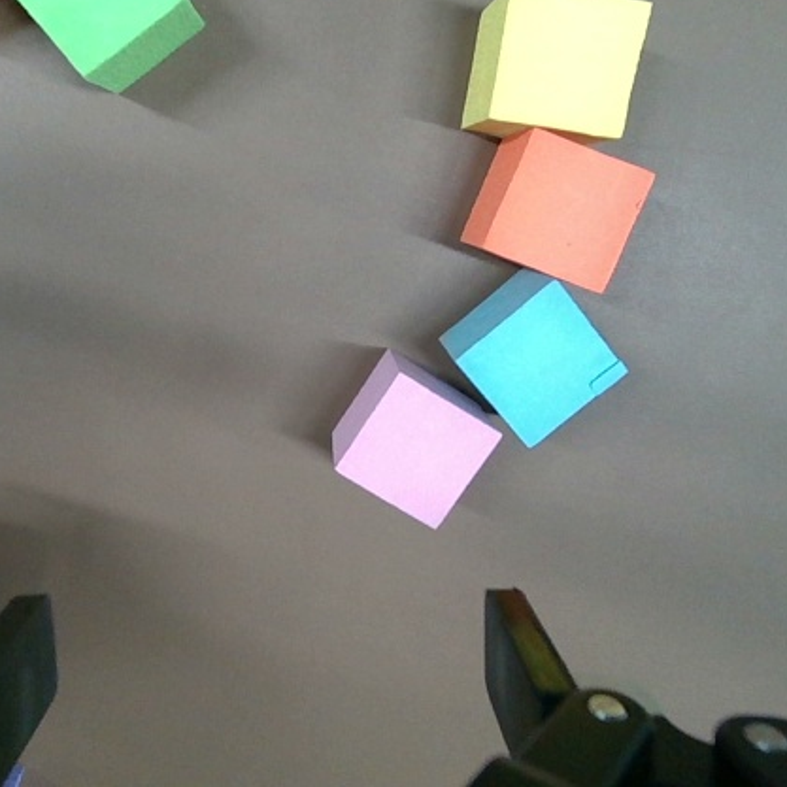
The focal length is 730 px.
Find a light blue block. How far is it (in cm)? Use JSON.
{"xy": [533, 357], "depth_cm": 35.0}
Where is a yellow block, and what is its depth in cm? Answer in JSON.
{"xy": [561, 61], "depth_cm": 32.3}
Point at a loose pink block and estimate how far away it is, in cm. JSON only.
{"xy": [416, 440], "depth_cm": 35.5}
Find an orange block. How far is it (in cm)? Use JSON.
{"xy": [557, 208], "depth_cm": 33.6}
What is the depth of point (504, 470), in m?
0.422
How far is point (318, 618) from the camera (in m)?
0.439
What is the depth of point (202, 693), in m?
0.449
